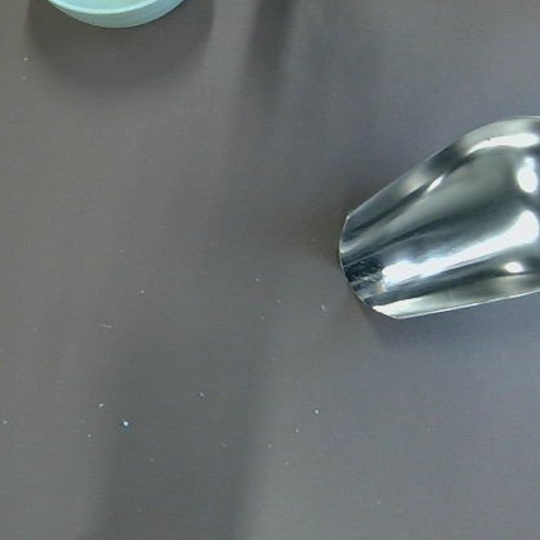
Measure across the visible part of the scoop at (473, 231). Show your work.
True size ≈ 9.3 cm
Opposite edges: (454, 141), (488, 302)
Size in pixels = √((488 - 454)² + (302 - 141)²) = 165 px
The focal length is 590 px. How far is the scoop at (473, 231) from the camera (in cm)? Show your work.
Depth = focal length × true size / size in pixels = 590 × 9.3 / 165 = 33.3 cm
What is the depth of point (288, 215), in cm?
37.5
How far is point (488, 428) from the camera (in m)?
0.339
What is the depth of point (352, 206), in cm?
37.1
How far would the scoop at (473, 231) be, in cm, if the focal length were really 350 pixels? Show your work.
Depth = focal length × true size / size in pixels = 350 × 9.3 / 165 = 19.7 cm
